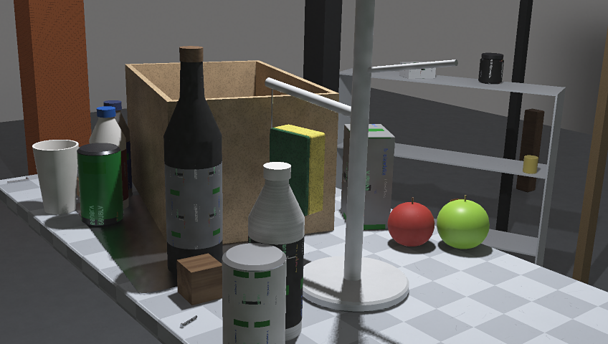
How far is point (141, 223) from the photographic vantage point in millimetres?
1149

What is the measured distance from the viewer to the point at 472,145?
5038 mm

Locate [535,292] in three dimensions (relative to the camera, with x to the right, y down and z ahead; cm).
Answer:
(30.4, 15.9, 94.5)

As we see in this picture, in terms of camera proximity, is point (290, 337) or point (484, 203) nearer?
point (290, 337)

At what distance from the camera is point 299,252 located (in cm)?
79.0

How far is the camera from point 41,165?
1152 millimetres

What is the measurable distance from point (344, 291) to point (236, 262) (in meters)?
0.23

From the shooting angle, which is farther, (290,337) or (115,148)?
(115,148)

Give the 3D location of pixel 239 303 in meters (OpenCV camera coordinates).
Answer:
(-0.064, 0.132, 0.718)

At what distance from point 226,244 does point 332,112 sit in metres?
0.25

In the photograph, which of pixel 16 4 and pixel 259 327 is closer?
pixel 259 327

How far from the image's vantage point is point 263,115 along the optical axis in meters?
1.04

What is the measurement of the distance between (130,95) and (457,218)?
0.63 metres

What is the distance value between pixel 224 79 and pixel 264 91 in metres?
0.08

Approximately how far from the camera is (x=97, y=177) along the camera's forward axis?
1104 millimetres

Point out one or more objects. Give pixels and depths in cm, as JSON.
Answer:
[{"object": "cup", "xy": [57, 174], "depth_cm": 115.7}, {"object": "block", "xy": [199, 279], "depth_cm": 88.2}]

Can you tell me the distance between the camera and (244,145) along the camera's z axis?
1046mm

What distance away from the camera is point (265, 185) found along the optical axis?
78.1cm
